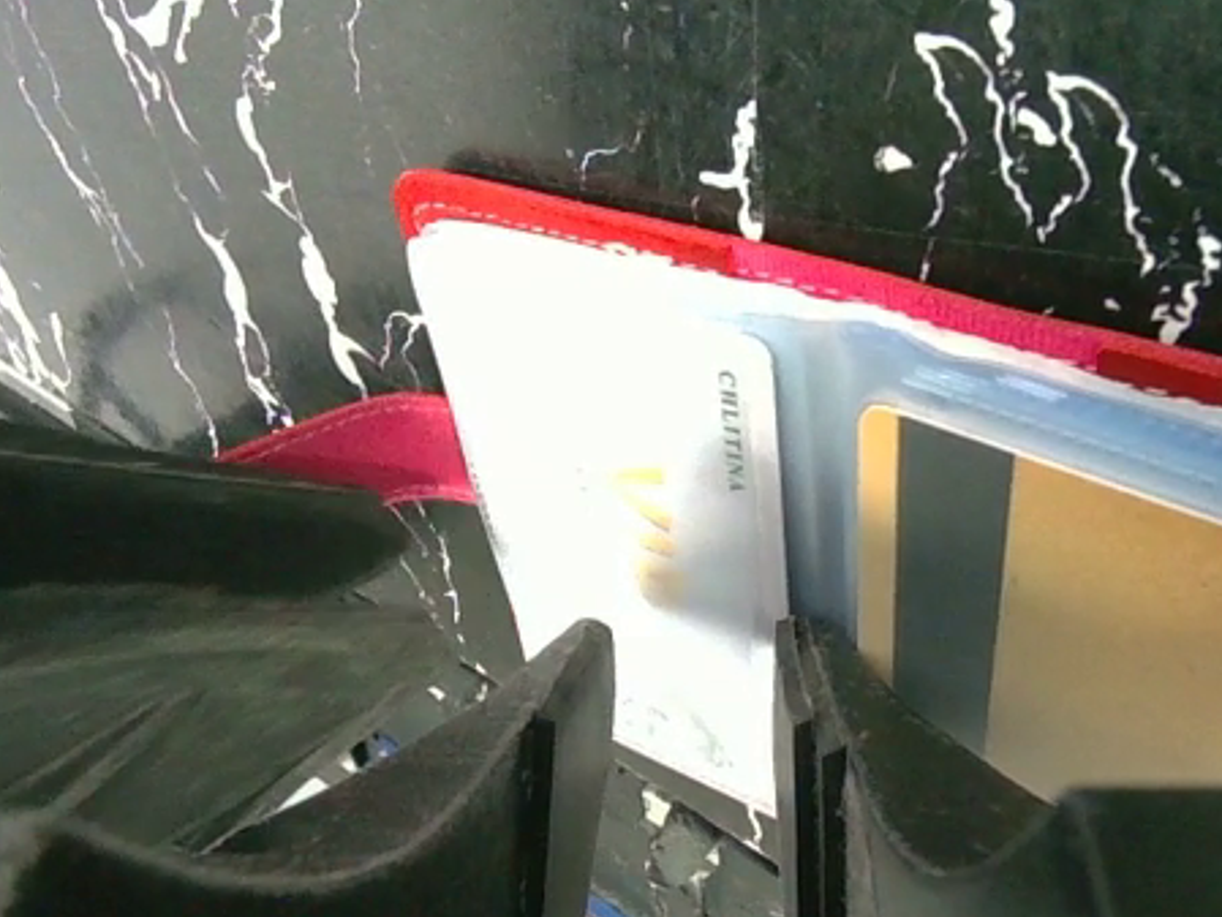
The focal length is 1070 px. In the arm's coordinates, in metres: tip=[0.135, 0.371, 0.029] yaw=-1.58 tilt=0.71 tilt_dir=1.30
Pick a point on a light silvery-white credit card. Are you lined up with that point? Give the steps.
Light silvery-white credit card: at (613, 507)
Going straight down, the gripper lands at: (717, 615)
Offset right in the image: about -0.018 m
Offset up in the image: about 0.011 m
Image right, in the arm's axes = (cos(yaw), sin(yaw)) = (cos(-1.58), sin(-1.58)) = (-0.009, -1.000)
Image up, in the arm's axes = (-sin(yaw), cos(yaw)) = (1.000, -0.009)
Move = offset right * image right + offset up * image up = -0.018 * (-0.009, -1.000) + 0.011 * (1.000, -0.009) = (0.011, 0.018) m
New position = tip + move = (0.135, 0.371) + (0.011, 0.018) = (0.146, 0.389) m
Length of the move = sqrt(0.011^2 + 0.018^2) = 0.021 m
Lined up (within 0.02 m)? 0.021 >= 0.02, so no
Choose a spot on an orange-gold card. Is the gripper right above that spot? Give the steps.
Orange-gold card: at (1185, 640)
Going straight down, the gripper lands at: (717, 615)
Offset right in the image: about 0.059 m
Offset up in the image: about 0.036 m, ignoring height (the point only appears below the landing spot because of the viewpoint)
Image right, in the arm's axes = (cos(yaw), sin(yaw)) = (cos(-1.58), sin(-1.58)) = (-0.009, -1.000)
Image up, in the arm's axes = (-sin(yaw), cos(yaw)) = (1.000, -0.009)
Move = offset right * image right + offset up * image up = 0.059 * (-0.009, -1.000) + 0.036 * (1.000, -0.009) = (0.035, -0.059) m
New position = tip + move = (0.135, 0.371) + (0.035, -0.059) = (0.170, 0.312) m
Length of the move = sqrt(0.035^2 + (-0.059)^2) = 0.069 m
Lined up (within 0.02 m)? 0.069 >= 0.02, so no
